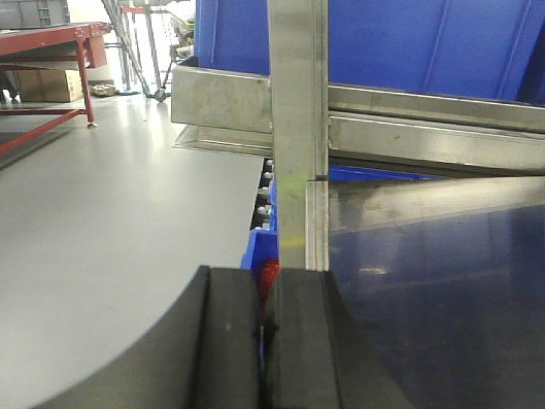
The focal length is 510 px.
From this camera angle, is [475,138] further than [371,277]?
Yes

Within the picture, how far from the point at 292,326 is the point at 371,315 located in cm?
29.0

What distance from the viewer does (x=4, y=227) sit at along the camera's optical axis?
2314 mm

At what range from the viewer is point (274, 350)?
0.288 feet

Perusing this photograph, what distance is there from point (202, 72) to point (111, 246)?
1.719 m

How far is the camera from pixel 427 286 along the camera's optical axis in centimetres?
37.2

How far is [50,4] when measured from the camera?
243.9 centimetres

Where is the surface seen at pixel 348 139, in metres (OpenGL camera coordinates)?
(0.088, 0.075, -0.591)

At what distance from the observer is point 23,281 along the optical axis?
191.6 cm

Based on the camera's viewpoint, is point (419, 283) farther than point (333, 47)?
No

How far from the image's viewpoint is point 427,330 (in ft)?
1.102

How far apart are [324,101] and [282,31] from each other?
0.088 meters

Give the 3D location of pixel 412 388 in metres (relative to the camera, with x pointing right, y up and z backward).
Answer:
(0.087, -0.114, -0.327)

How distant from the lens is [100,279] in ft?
6.364

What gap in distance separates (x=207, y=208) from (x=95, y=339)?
3.465ft

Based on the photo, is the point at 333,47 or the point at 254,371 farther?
the point at 333,47

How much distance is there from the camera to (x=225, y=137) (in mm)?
631
